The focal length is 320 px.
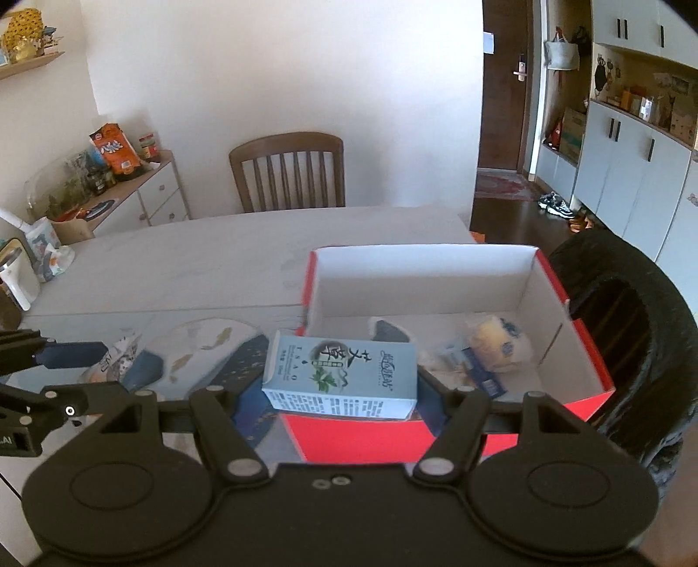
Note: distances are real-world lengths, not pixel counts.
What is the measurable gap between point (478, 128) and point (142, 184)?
1.316 m

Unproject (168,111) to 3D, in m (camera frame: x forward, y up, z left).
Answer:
(1.036, 0.768, 0.720)

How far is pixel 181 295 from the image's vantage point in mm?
504

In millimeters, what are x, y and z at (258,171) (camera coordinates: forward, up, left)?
(1216, 512, 343)

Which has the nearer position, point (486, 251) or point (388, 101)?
point (486, 251)

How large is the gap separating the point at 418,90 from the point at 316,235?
846 millimetres

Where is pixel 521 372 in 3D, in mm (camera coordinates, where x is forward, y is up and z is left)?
(342, -90, -214)

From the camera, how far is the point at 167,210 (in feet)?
3.850

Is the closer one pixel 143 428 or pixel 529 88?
pixel 143 428

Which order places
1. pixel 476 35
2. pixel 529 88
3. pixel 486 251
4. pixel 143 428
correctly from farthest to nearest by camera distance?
1. pixel 529 88
2. pixel 476 35
3. pixel 486 251
4. pixel 143 428

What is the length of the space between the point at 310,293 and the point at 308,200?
107.1 cm

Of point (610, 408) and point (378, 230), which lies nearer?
point (610, 408)

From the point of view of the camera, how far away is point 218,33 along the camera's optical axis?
0.838 metres

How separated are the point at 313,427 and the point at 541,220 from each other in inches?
97.93

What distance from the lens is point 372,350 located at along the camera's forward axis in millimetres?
137

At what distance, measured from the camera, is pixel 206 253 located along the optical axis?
59.0 cm

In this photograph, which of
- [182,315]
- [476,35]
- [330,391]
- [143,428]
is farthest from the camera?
[476,35]

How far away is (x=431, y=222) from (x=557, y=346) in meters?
0.379

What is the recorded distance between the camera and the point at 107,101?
3.112 feet

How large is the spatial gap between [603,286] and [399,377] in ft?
1.999

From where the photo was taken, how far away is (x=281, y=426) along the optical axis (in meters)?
0.325

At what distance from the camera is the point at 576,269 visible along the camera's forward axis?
564mm

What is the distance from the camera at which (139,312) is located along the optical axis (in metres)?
0.481
